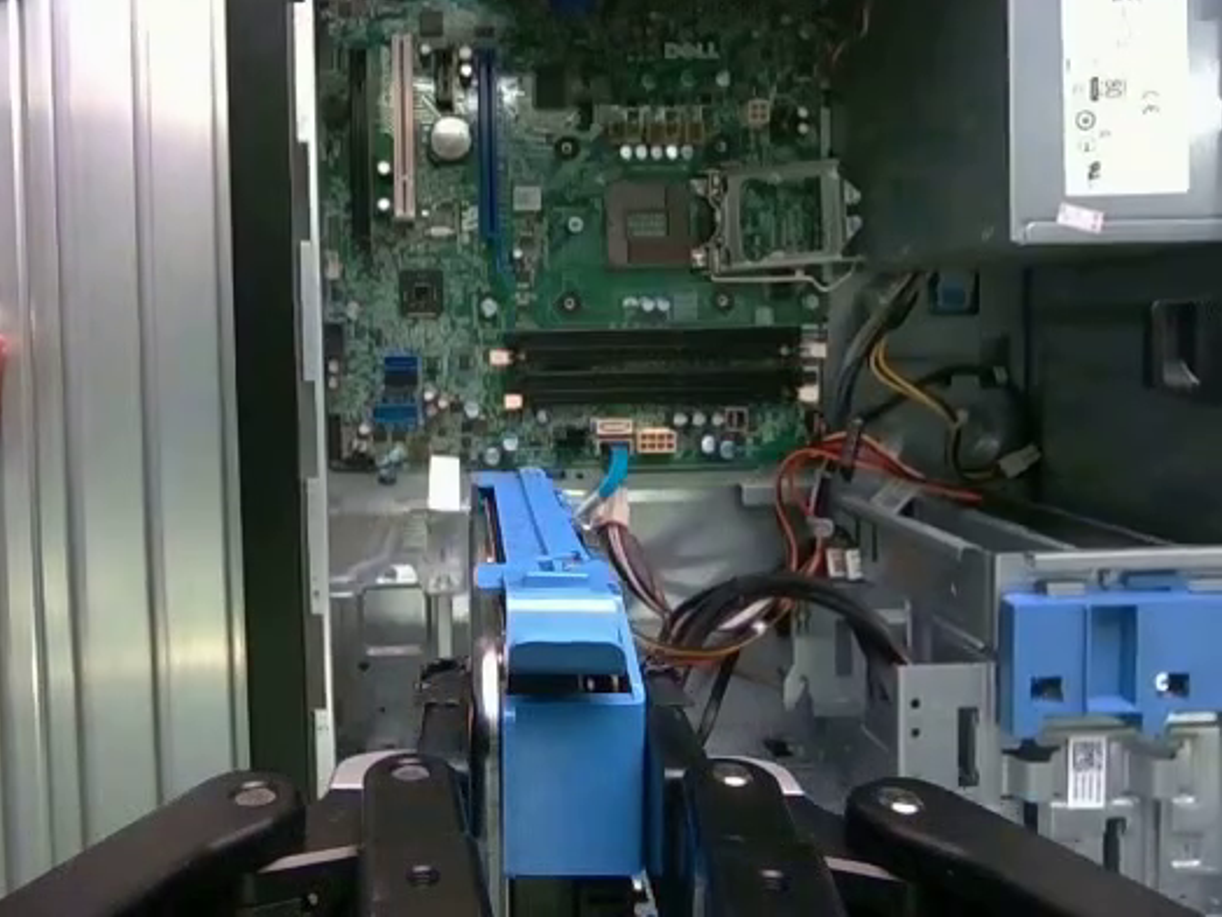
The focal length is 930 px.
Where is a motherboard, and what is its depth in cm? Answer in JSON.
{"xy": [588, 222], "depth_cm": 44.7}
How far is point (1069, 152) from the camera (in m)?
0.308
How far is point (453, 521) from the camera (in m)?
0.413
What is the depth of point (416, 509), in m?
0.447
